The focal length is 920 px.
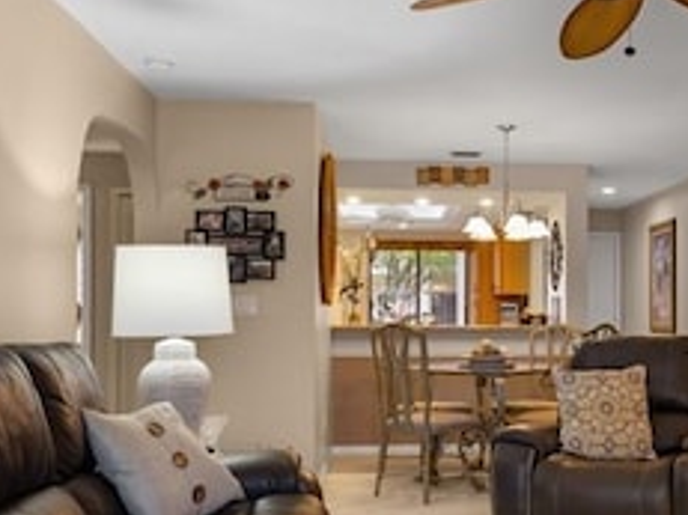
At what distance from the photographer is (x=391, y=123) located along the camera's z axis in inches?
239

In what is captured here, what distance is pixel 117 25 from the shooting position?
168 inches

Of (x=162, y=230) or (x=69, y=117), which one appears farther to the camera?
(x=162, y=230)

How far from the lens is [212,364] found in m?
5.48

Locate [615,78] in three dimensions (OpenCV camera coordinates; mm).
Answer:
(1454, -949, 4832)

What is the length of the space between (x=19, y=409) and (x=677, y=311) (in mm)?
7013

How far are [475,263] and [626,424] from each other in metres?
7.31

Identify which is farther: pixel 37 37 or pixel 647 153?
pixel 647 153

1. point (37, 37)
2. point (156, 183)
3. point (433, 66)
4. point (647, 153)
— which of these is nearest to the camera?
point (37, 37)

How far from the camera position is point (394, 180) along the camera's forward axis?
7.64 meters

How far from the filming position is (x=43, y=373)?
9.84ft

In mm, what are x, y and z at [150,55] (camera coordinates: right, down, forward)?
(-869, -936, 4702)

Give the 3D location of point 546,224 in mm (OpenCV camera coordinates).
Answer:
(1982, -313, 8787)

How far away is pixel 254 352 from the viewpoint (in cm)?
547

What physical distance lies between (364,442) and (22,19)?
4312 millimetres

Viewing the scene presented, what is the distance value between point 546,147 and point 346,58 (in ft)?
8.58

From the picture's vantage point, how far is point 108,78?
15.4 feet

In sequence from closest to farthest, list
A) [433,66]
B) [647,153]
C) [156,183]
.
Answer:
[433,66], [156,183], [647,153]

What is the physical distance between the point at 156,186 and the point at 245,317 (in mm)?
886

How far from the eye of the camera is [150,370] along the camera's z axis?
3.96 meters

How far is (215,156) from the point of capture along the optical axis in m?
5.57

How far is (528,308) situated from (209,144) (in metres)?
6.24

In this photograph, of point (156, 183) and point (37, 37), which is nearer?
point (37, 37)
